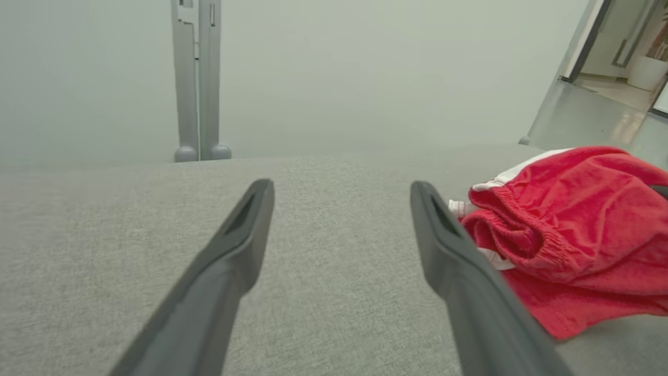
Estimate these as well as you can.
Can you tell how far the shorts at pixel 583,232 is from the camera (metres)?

0.258 m

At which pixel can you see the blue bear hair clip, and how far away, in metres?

no blue bear hair clip visible

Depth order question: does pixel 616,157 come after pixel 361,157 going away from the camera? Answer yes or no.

no

